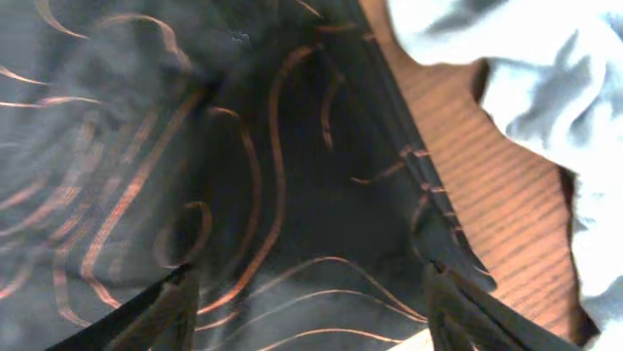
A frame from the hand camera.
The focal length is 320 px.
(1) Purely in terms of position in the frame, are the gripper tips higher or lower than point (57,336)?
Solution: Higher.
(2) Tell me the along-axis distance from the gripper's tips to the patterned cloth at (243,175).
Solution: 3.7 centimeters.
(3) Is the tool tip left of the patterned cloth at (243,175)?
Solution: No.
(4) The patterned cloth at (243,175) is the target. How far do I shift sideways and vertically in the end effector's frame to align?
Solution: 2.5 centimeters to the left, 2.0 centimeters up.
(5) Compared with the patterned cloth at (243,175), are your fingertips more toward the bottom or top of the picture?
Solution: Bottom.
